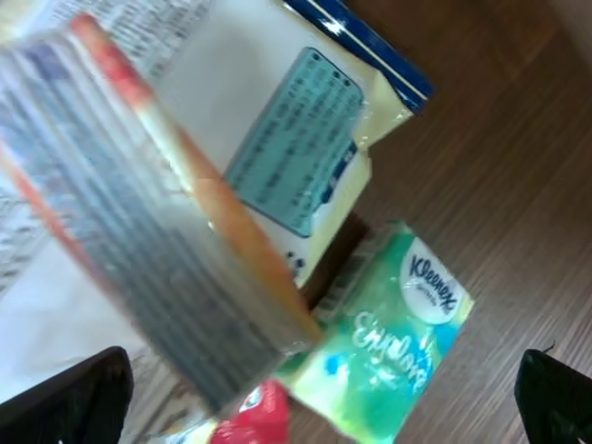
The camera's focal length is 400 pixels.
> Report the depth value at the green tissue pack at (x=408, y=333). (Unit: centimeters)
It's roughly 14.9 centimeters from the lens.
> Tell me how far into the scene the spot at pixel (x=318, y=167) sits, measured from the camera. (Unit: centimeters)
Approximately 13.5 centimeters.
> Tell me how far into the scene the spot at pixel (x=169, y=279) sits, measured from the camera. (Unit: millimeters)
Estimated at 73 millimeters.
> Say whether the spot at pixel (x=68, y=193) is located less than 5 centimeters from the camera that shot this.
No
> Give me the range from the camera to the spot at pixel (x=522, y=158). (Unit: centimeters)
About 19.9 centimeters from the camera.
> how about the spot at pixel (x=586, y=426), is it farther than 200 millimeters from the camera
No
